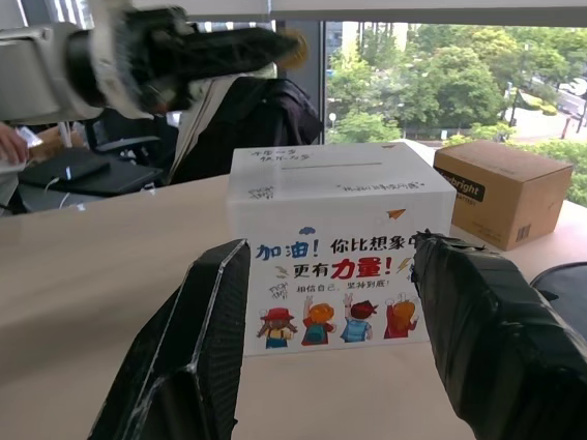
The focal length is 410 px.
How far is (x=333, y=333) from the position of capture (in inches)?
13.99

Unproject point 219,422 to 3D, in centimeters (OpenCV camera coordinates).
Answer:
(-1.2, 3.4, 6.9)

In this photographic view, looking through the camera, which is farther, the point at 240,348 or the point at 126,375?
the point at 240,348

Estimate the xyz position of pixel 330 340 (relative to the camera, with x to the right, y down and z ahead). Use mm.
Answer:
(32, 105, 359)

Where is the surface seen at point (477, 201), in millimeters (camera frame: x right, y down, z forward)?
(220, -22, 489)

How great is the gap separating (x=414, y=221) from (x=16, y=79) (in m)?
0.28

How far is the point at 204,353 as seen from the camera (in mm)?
64

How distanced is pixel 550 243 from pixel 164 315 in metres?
0.55

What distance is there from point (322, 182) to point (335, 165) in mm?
38

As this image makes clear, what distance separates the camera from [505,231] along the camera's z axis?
18.79 inches

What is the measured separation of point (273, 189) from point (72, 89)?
0.15 metres

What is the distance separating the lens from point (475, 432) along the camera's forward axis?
7.3 cm

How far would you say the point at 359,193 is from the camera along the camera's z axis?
29.1cm

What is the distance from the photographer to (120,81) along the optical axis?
24.6 centimetres

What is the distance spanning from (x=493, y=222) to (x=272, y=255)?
308mm

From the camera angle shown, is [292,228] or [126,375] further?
[292,228]

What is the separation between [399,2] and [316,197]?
0.69 m

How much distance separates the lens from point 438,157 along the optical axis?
1.704 ft

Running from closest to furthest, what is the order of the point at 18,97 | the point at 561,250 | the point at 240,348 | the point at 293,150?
1. the point at 240,348
2. the point at 18,97
3. the point at 293,150
4. the point at 561,250

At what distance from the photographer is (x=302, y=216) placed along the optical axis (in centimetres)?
29.3

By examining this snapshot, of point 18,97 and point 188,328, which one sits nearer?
point 188,328

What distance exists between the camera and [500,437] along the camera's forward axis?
66 mm

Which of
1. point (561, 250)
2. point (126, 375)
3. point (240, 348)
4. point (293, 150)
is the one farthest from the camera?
point (561, 250)
